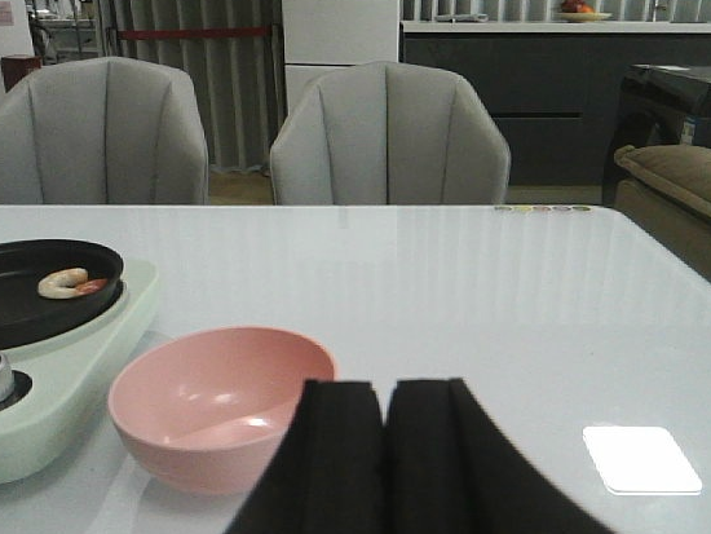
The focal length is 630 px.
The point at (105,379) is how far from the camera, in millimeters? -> about 430 mm
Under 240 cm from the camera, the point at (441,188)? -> yes
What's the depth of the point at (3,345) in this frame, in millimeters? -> about 422 mm
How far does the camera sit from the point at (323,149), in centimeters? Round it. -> about 132 cm
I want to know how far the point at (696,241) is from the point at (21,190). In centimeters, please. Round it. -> about 141 cm
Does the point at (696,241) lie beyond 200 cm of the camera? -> no
